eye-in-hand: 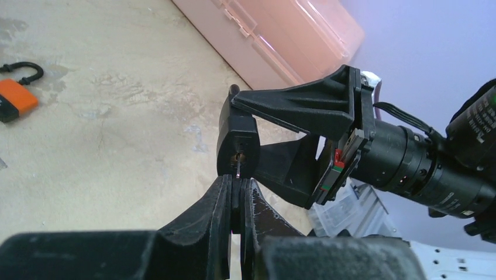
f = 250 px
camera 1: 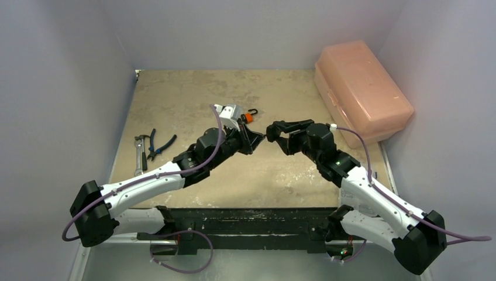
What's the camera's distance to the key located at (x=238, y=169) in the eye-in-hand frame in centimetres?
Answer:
~17.7 centimetres
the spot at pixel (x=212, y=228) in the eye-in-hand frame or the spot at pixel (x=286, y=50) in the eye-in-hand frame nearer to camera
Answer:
The spot at pixel (x=212, y=228) in the eye-in-hand frame
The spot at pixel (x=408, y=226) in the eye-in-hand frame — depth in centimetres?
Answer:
~66.3 centimetres
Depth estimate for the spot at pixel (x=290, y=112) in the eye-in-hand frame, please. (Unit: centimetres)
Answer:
~17.3 centimetres
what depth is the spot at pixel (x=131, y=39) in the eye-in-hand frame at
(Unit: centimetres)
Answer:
~45.9 centimetres
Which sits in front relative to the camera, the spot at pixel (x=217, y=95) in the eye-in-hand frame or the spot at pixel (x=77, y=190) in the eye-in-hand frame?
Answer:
The spot at pixel (x=77, y=190) in the eye-in-hand frame
